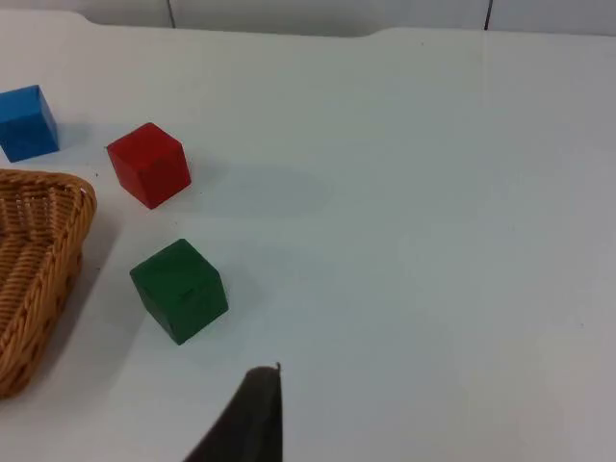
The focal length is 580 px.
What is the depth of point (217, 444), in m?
0.085
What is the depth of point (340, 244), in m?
0.505
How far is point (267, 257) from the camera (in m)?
0.500
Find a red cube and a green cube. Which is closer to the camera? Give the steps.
Red cube: pixel (149, 164), depth ≈ 51.0 cm
Green cube: pixel (180, 290), depth ≈ 41.9 cm
Compare the depths: 41.9 < 51.0
Closer to the camera: green cube
